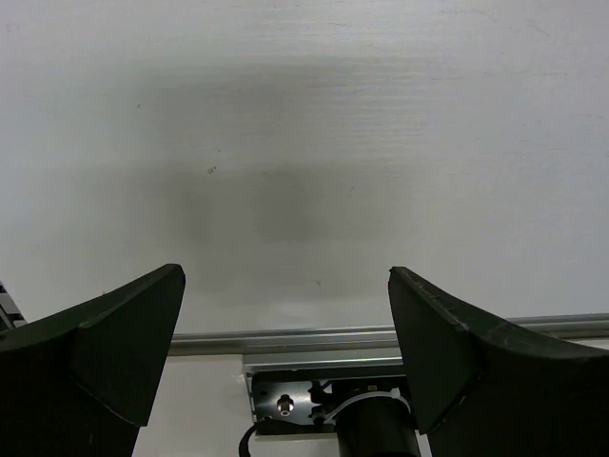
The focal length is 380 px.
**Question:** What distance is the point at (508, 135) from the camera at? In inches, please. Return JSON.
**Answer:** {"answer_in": 7.7}

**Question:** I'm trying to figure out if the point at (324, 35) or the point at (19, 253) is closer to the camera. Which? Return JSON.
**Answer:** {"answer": "point at (324, 35)"}

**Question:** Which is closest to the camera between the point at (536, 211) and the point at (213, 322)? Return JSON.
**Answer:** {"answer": "point at (536, 211)"}

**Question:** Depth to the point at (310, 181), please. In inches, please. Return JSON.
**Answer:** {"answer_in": 8.3}

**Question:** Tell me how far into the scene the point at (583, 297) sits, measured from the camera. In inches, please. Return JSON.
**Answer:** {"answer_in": 10.6}

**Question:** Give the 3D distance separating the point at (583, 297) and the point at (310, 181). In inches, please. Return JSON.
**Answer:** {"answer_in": 8.7}

